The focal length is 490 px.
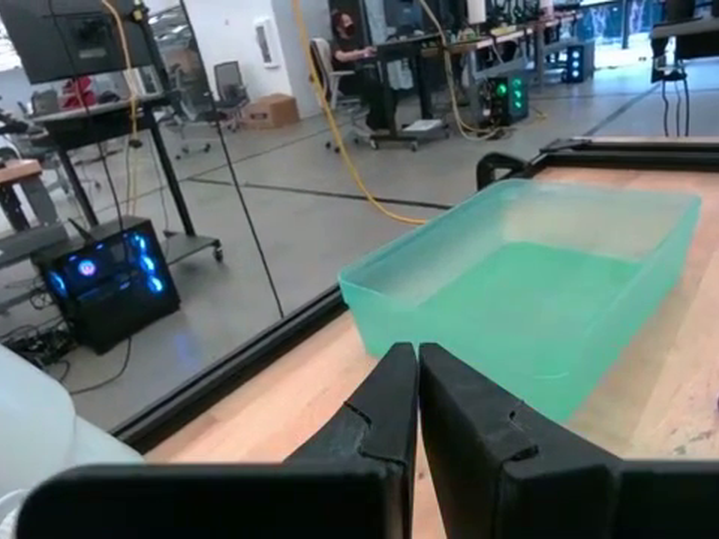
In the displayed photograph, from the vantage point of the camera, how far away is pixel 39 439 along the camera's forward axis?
0.520 feet

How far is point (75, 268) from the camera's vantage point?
6.691ft

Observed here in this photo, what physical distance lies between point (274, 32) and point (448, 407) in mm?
6555

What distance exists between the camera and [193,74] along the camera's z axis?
5.484 meters

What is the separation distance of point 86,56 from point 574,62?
4.982 m

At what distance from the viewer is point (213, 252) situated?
287.6cm

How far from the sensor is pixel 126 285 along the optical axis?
2188mm

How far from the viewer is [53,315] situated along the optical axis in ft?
7.639

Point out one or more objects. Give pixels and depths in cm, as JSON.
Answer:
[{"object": "translucent green plastic tray", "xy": [531, 292], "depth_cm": 41.8}]

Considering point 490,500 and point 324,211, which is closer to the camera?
point 490,500

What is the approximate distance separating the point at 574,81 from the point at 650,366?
6079 millimetres

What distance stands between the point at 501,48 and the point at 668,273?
519.4 cm

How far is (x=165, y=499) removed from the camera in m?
0.036

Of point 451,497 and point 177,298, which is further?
point 177,298

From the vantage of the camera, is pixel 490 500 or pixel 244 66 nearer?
pixel 490 500

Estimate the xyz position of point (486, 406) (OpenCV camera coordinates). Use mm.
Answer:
(19, 21, 73)

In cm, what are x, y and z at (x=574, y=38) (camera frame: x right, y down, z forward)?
(240.1, -258.7, 535.1)

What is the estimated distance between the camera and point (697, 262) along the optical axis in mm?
412
